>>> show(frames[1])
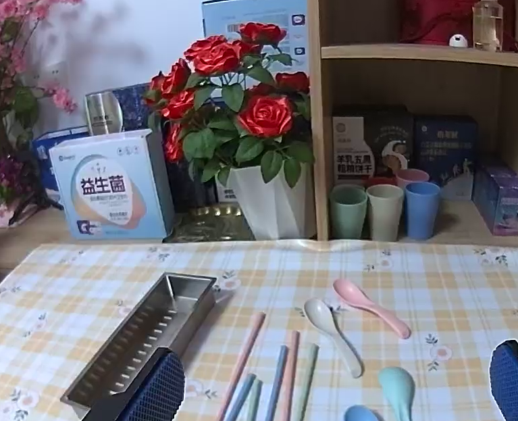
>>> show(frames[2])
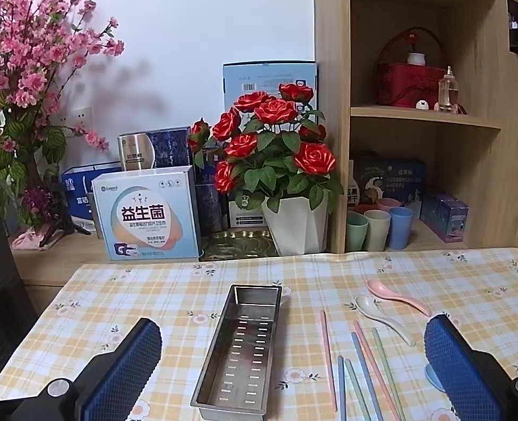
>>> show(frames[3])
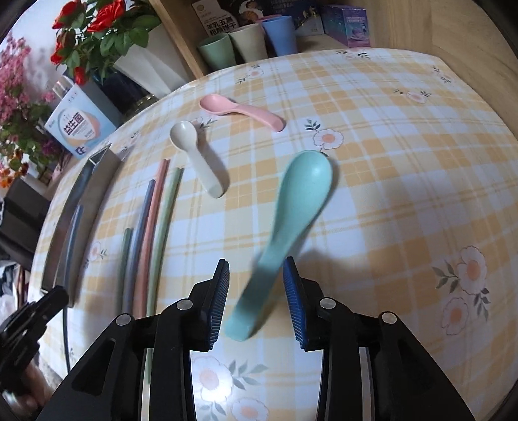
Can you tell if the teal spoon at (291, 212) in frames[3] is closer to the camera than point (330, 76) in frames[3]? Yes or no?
Yes
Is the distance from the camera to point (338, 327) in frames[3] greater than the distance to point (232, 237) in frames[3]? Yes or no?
No
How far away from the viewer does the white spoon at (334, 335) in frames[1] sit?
531 millimeters
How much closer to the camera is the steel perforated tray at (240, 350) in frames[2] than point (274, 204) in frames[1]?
246 millimeters
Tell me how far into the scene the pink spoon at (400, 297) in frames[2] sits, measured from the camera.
569 millimeters
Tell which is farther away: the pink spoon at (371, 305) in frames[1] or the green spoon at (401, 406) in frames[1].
The pink spoon
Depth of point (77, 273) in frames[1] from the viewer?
764 millimeters
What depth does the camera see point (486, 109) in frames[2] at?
677 millimeters
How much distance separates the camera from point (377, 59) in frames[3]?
251 millimeters
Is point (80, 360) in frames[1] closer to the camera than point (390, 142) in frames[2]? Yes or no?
Yes
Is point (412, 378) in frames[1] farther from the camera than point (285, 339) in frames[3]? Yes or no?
Yes
